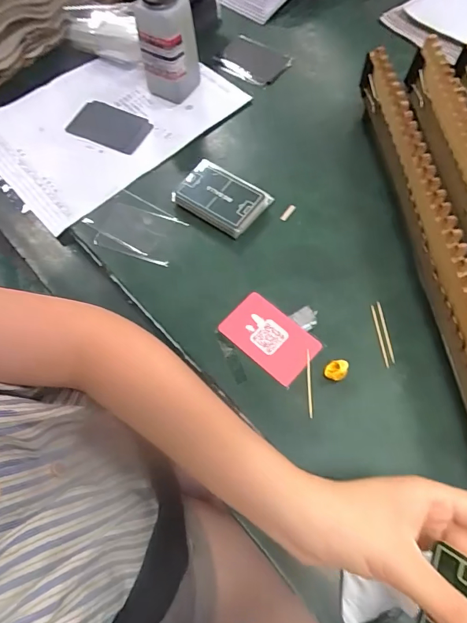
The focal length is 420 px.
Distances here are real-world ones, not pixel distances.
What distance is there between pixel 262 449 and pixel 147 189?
32.1cm

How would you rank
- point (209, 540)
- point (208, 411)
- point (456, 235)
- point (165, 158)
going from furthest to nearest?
point (209, 540) → point (165, 158) → point (456, 235) → point (208, 411)

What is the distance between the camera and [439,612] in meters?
0.207

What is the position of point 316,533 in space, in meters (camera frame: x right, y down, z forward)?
(0.047, 0.126, 0.239)

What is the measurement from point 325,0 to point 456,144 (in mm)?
365

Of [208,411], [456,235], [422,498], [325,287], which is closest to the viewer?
[422,498]

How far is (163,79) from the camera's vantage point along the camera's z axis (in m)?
0.508

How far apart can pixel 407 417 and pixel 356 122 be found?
0.350 metres

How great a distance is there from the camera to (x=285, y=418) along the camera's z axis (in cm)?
36.0

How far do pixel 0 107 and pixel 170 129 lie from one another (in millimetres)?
215

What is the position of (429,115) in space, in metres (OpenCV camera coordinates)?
(0.217, -0.217, 0.467)

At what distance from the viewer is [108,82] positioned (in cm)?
55.8

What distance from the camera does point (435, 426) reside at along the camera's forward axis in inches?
14.06

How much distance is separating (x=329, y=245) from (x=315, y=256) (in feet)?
0.063

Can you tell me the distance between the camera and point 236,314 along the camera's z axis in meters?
0.405

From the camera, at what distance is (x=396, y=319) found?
1.323 feet

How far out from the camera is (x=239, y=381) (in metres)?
0.380

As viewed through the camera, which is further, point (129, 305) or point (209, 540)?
point (209, 540)

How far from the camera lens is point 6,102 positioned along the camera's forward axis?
0.534m

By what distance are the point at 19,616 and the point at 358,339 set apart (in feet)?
1.047

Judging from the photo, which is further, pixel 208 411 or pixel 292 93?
pixel 292 93

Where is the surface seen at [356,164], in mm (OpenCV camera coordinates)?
(139, -165, 474)
